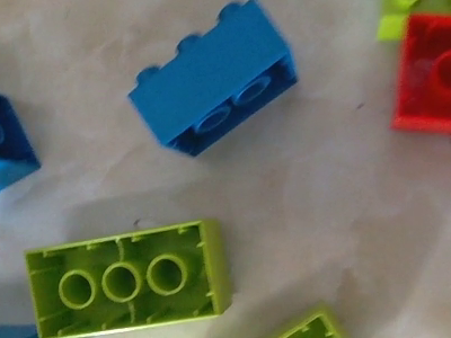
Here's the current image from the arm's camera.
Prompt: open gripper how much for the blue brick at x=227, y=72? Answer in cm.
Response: The span of the blue brick at x=227, y=72 from edge to edge is 4.7 centimeters.

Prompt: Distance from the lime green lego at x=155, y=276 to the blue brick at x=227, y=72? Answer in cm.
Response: The distance from the blue brick at x=227, y=72 to the lime green lego at x=155, y=276 is 6.9 centimeters.

